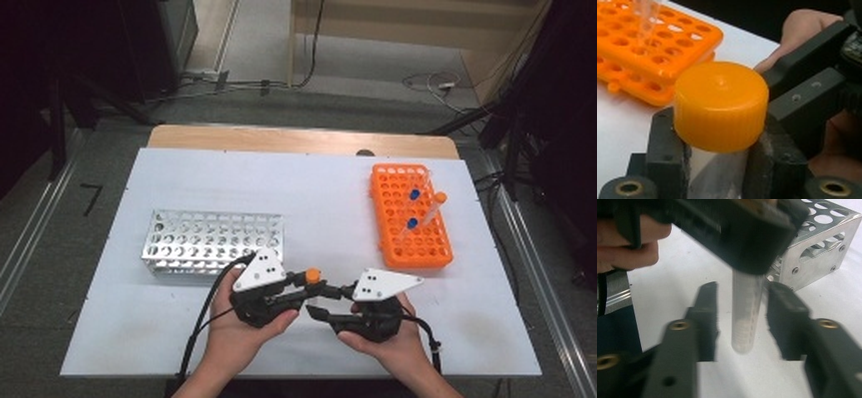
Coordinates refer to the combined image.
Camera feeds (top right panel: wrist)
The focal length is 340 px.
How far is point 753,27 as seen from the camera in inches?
44.00

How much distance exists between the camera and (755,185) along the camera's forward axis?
0.087m

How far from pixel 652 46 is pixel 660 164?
26.1 centimetres

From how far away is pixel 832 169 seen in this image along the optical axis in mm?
179

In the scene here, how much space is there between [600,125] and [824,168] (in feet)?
0.618

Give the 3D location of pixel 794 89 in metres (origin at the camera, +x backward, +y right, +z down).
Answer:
(-0.148, 0.026, -0.004)

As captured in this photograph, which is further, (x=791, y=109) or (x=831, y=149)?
(x=831, y=149)

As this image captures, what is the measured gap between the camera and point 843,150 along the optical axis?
18.6 centimetres

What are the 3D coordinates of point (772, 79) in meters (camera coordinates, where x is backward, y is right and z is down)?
(-0.153, 0.018, -0.008)

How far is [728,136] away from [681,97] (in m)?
0.015

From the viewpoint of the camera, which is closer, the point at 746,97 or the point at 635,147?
the point at 746,97

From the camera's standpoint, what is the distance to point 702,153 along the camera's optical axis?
0.087 meters

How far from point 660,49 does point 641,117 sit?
2.52 inches

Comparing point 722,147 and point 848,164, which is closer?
point 722,147

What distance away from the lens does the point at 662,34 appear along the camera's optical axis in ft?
1.121

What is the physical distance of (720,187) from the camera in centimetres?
9.2

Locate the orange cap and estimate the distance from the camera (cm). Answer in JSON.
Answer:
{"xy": [720, 104], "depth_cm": 8.3}

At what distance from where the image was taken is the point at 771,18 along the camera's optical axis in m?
1.083
